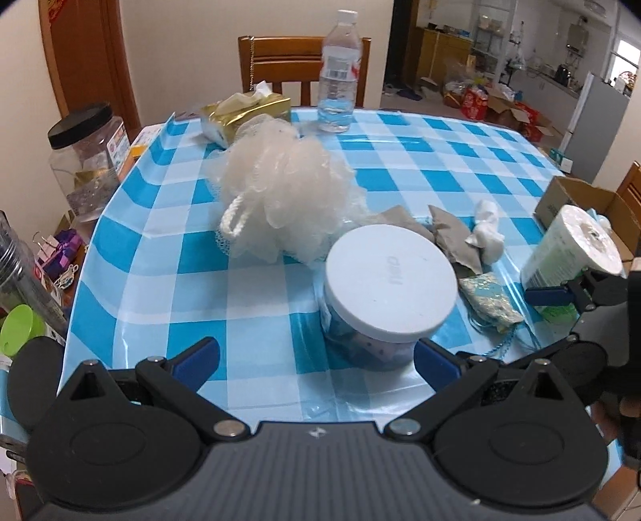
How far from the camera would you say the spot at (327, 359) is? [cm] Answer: 24.1 centimeters
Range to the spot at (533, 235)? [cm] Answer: 36.4 centimeters
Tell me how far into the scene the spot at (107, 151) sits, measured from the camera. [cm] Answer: 27.3 centimeters
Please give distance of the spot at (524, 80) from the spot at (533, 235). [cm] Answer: 493.7 centimeters
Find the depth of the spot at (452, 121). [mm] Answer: 606 millimeters
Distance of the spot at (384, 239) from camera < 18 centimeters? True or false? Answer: False
